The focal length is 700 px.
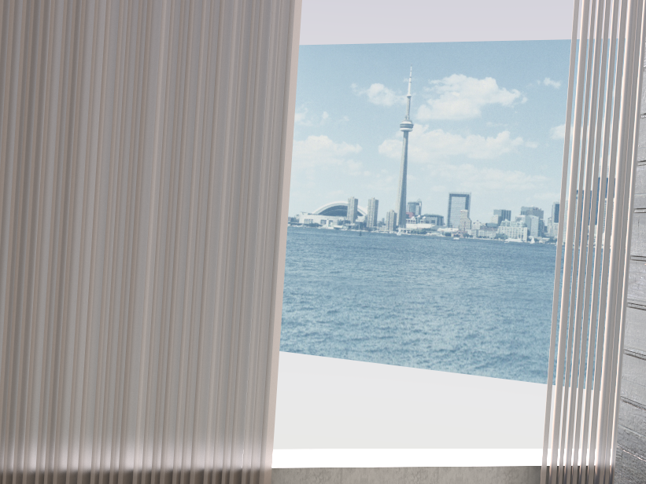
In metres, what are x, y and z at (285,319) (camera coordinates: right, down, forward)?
(-1.81, 3.71, 33.46)

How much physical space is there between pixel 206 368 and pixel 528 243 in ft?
96.2

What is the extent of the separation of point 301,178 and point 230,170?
102ft

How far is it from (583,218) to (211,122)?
129 cm

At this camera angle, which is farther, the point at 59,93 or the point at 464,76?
the point at 464,76

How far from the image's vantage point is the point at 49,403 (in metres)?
2.01

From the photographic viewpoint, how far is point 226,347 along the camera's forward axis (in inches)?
83.5

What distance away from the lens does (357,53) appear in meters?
32.4

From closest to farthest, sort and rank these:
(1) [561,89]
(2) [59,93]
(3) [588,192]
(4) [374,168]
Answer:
(2) [59,93] < (3) [588,192] < (1) [561,89] < (4) [374,168]

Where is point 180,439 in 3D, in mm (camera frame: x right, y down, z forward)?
(-427, 594, 2099)

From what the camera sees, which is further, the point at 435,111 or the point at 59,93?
the point at 435,111

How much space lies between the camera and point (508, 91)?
99.2 feet

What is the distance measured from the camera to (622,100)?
7.87ft

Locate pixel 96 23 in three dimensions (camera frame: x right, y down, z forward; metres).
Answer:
(-0.65, -0.63, 2.00)

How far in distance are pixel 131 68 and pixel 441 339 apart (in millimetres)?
30063

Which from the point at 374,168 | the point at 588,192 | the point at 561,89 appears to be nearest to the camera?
the point at 588,192

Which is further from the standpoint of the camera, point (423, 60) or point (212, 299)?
point (423, 60)

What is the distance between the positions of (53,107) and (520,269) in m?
29.6

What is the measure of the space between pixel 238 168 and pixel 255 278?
0.34m

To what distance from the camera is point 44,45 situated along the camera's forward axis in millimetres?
1987

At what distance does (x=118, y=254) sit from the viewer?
6.70ft

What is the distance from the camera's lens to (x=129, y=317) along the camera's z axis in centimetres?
205

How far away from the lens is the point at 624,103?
93.7 inches
